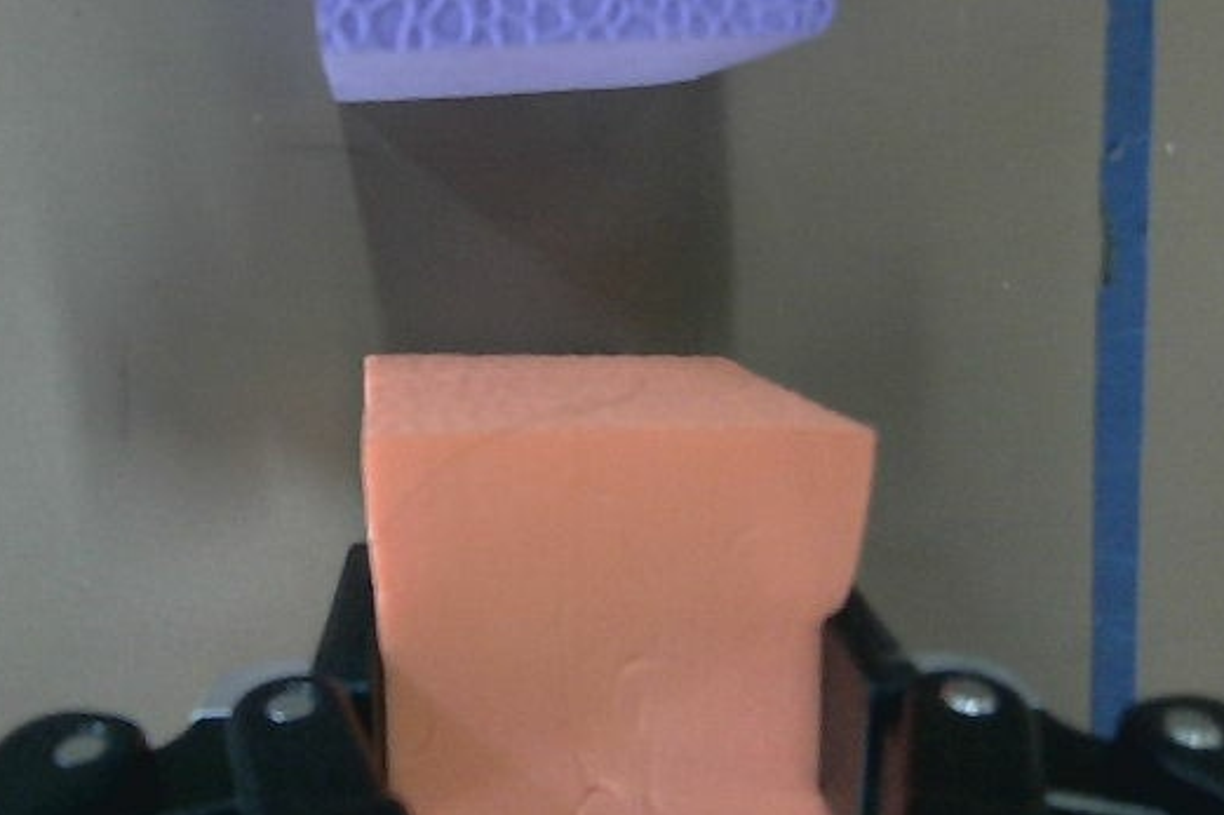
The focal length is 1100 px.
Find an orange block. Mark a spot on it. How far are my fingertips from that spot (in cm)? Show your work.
Where the fingertips would meet: pixel (591, 598), depth ≈ 15.9 cm
Orange block: pixel (616, 536), depth ≈ 12.6 cm
Forward = object depth − fingertip depth = 12.6 − 15.9 = -3.3 cm
Right of the fingertips ≈ 0.0 cm
Down from the fingertips ≈ -1.5 cm
Distance = √(forward² + right² + down²) = √((-3.3)² + 0.0² + (-1.5)²) = 3.6 cm
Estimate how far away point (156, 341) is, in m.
0.18
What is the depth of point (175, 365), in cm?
18.2
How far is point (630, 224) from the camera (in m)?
0.19
